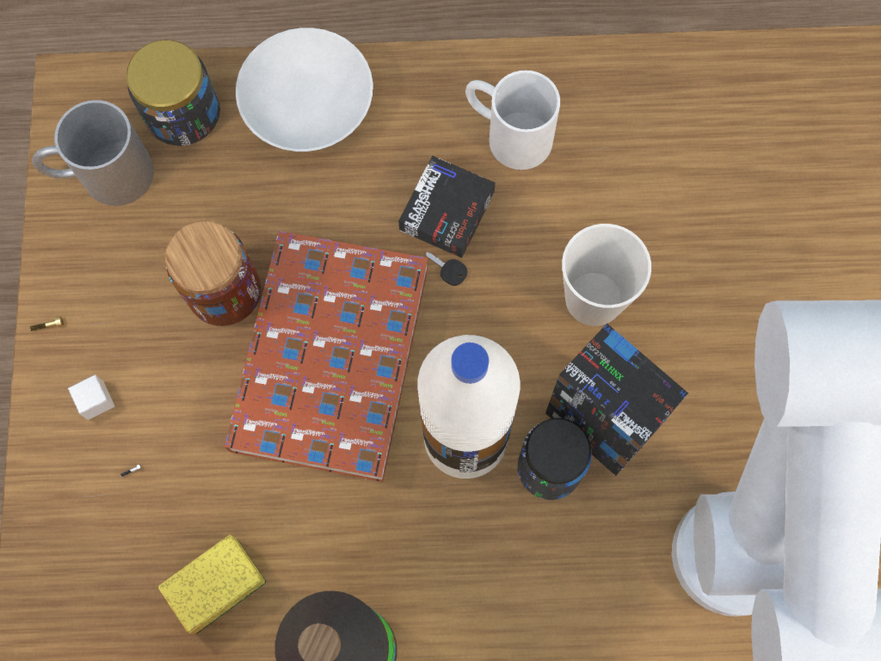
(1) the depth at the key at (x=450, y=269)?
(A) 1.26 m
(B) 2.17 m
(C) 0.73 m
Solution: A
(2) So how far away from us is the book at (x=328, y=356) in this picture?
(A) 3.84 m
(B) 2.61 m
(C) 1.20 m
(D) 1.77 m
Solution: C
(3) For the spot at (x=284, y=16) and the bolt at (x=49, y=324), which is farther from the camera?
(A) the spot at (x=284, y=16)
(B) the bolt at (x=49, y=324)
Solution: A
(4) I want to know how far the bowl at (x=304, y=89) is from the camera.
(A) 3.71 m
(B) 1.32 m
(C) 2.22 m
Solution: B
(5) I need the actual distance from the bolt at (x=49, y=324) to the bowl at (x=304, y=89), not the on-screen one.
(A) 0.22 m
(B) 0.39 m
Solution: B
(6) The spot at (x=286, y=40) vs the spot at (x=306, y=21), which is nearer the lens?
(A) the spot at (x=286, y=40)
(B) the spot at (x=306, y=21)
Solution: A
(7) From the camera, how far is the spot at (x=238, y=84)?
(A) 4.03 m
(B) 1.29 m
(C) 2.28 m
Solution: B
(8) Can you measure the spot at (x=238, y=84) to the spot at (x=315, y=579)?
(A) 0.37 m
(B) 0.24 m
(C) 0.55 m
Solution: C
